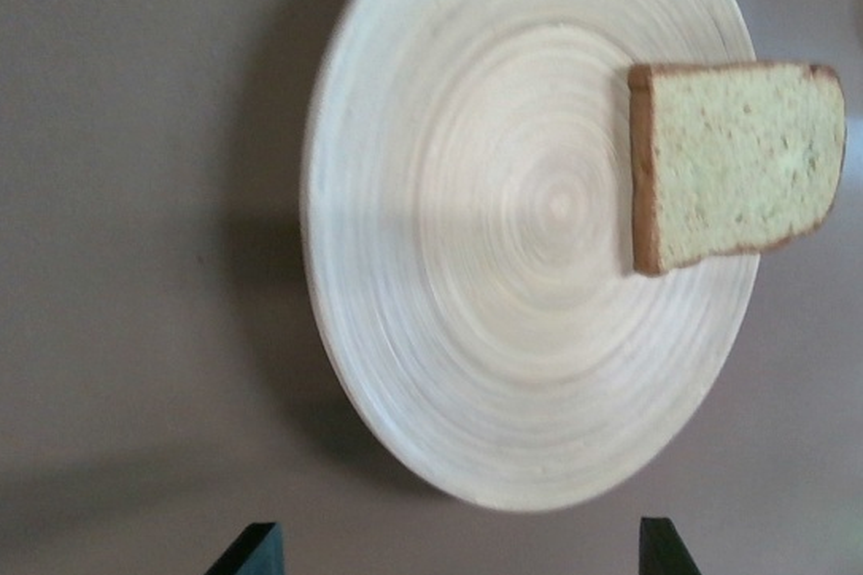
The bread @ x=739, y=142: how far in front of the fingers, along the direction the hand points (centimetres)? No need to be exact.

About 19 centimetres.

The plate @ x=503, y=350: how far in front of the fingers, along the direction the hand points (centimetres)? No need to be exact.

About 15 centimetres.

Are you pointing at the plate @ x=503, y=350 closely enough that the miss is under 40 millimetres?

yes

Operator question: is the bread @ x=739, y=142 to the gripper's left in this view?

no

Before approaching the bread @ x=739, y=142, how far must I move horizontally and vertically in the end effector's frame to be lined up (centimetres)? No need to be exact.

Right 14 centimetres, then up 14 centimetres.

